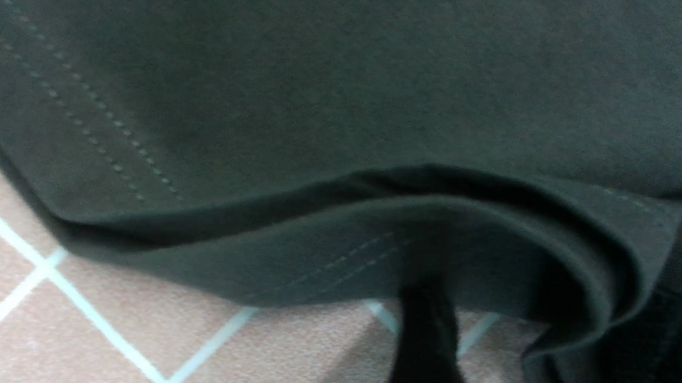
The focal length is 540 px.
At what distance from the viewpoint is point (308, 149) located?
11.5 cm

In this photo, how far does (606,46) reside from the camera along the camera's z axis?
11.4cm

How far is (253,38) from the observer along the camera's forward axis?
0.114 m

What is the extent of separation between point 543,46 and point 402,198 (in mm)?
43

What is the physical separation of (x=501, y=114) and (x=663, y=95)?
0.033m

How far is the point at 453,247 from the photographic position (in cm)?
10.9

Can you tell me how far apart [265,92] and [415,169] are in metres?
0.036

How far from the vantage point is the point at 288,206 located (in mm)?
113

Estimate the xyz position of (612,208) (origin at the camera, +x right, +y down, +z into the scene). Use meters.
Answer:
(0.050, 0.003, 0.101)

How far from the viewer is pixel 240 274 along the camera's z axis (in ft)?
0.362

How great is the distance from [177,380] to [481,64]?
0.096 meters

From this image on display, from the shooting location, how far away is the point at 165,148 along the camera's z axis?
115 mm

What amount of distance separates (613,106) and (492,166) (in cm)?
2.8

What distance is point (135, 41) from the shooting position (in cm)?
11.4

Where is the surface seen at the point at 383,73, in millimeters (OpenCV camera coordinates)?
(9, -25, 114)

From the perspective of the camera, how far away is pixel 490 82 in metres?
0.114

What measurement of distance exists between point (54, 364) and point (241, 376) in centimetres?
4.2

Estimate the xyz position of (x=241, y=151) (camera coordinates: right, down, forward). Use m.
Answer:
(-0.021, -0.008, 0.115)
